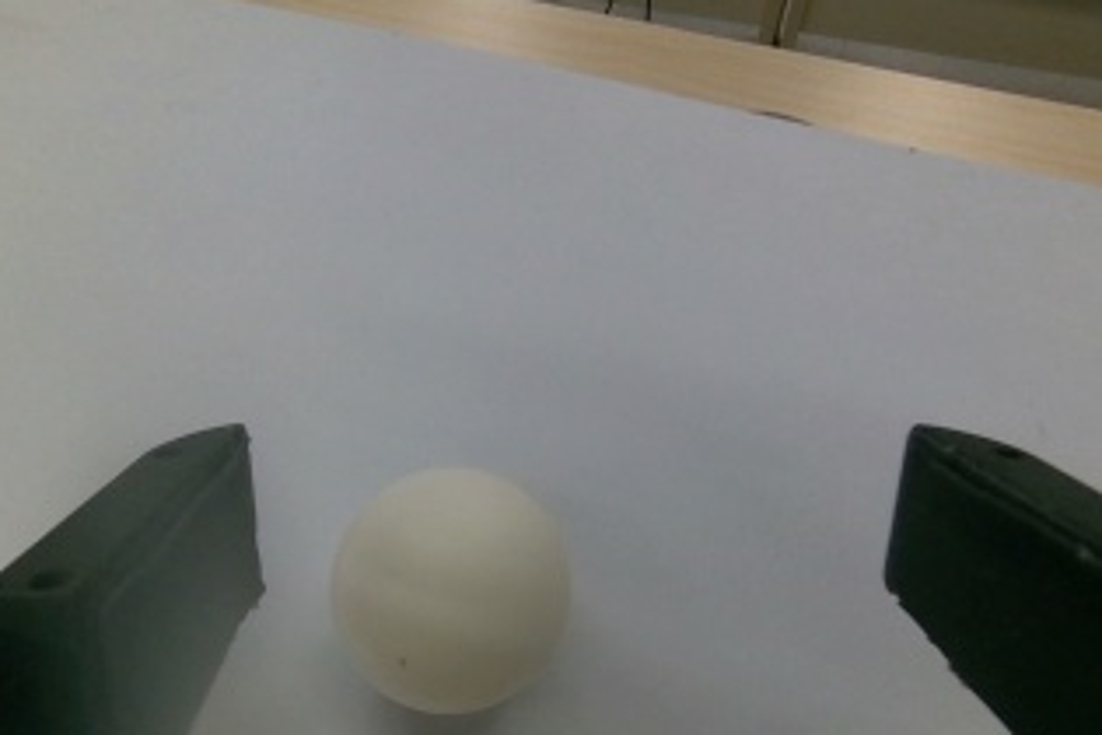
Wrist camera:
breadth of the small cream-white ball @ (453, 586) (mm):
38
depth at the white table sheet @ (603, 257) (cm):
22
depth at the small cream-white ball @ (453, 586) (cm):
11
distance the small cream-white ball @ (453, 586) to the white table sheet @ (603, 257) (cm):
13
